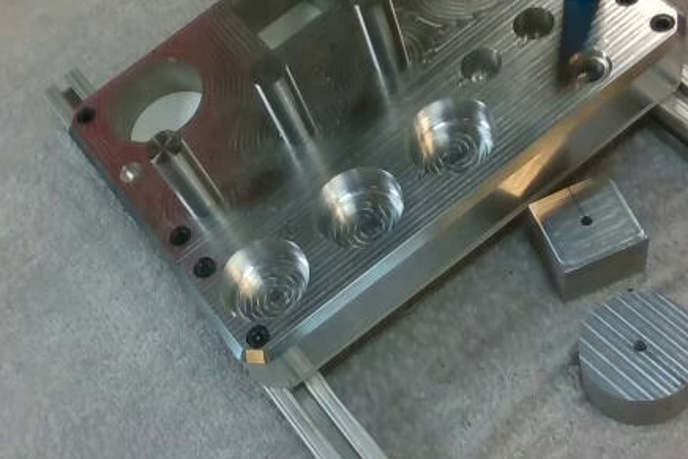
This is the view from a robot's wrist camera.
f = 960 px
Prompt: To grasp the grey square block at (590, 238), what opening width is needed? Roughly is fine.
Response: 4 centimetres.

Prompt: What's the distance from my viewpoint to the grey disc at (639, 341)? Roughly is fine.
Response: 40 centimetres.

